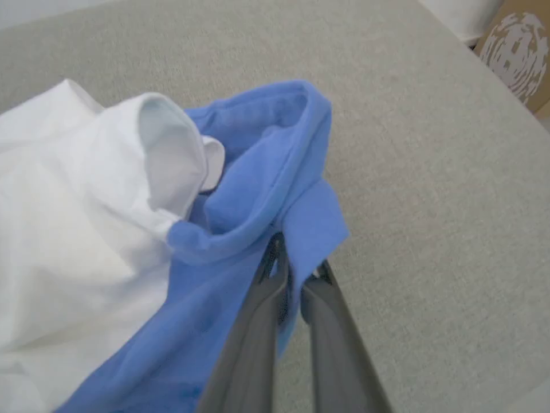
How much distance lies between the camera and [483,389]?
0.458 ft

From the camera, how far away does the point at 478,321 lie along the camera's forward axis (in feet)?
0.508

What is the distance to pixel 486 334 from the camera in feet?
0.498

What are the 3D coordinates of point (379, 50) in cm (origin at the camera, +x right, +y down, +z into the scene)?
(10.6, -15.8, 28.7)

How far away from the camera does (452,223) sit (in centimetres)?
18.8

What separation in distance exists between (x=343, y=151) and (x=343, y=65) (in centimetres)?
10.6

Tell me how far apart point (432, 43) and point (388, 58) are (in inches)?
2.47

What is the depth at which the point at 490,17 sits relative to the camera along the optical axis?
70.3cm

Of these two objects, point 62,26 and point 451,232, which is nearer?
point 451,232

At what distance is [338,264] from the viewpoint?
0.577 feet

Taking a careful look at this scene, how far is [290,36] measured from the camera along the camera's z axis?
29.3 cm

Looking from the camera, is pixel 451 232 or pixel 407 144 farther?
pixel 407 144

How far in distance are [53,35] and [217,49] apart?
0.163m

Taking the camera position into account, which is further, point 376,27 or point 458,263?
point 376,27

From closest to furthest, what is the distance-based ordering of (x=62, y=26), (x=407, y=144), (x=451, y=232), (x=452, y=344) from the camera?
(x=452, y=344), (x=451, y=232), (x=407, y=144), (x=62, y=26)

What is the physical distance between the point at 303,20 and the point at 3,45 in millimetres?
296

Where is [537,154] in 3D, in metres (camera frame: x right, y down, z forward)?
(0.226, -0.046, 0.223)

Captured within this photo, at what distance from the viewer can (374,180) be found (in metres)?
0.207

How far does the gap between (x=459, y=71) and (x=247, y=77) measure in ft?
0.686

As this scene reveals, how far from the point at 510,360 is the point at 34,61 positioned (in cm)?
43.4

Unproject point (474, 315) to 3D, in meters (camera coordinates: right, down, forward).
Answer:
(0.121, 0.066, 0.156)

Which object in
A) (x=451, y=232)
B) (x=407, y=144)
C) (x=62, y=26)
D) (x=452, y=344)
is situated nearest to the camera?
(x=452, y=344)

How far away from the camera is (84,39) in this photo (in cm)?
28.6
